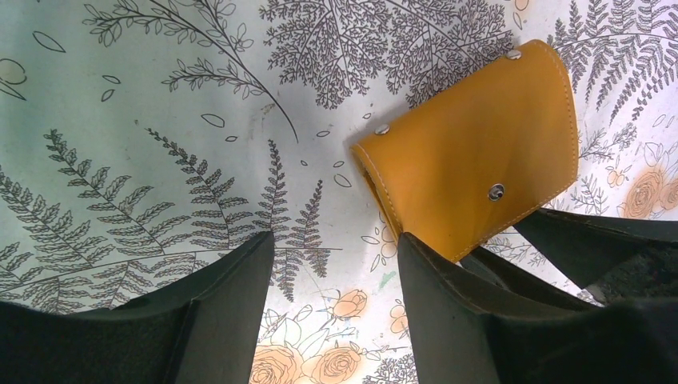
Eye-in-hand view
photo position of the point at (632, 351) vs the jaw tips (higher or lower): Lower
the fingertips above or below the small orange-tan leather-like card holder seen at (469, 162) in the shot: Below
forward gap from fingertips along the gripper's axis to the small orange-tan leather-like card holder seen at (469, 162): 0.027 m
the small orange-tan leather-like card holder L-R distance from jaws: Right by 0.059 m
